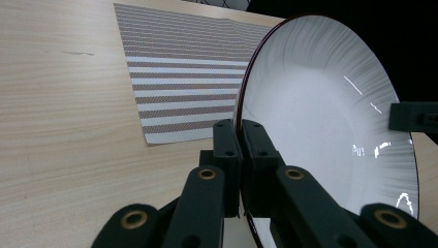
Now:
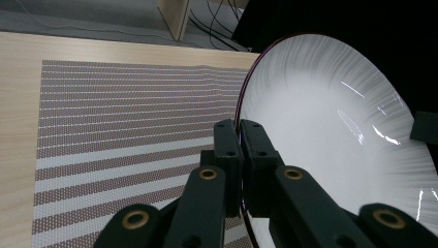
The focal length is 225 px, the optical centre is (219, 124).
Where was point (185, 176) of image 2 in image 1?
[220, 79]
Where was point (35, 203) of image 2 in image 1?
[131, 77]
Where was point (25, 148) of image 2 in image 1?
[117, 50]
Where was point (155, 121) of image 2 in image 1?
[196, 47]
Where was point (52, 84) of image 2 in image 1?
[123, 17]
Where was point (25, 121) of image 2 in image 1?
[113, 36]
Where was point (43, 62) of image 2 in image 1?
[114, 4]
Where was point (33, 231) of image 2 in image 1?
[134, 89]
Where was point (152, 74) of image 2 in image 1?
[189, 20]
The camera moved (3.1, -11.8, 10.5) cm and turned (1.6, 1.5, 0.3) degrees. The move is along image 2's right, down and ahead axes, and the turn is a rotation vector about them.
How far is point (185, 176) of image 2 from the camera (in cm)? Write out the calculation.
In image 1: (220, 79)
Lens distortion: small
Without the rotation = (220, 79) rotated by (-1.6, -1.5, -0.3) degrees = (214, 86)
Parallax in y = 86 - 176 = -90 px
Pixels from centre = 86 - 124 = -38 px
Depth = (focal length * move down - pixels from centre * move ahead) / parallax = (225 * (-11.8) - (-38) * 10.5) / (-90) = (-2655 - (-399)) / (-90) = -2256 / (-90) = 25.1 cm
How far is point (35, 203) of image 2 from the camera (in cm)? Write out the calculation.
In image 1: (131, 77)
Lens distortion: small
Without the rotation = (131, 77) rotated by (-1.6, -1.5, -0.3) degrees = (124, 84)
Parallax in y = 84 - 203 = -119 px
Pixels from centre = 84 - 124 = -40 px
Depth = (focal length * move down - pixels from centre * move ahead) / parallax = (225 * (-11.8) - (-40) * 10.5) / (-119) = (-2655 - (-420)) / (-119) = -2235 / (-119) = 18.8 cm
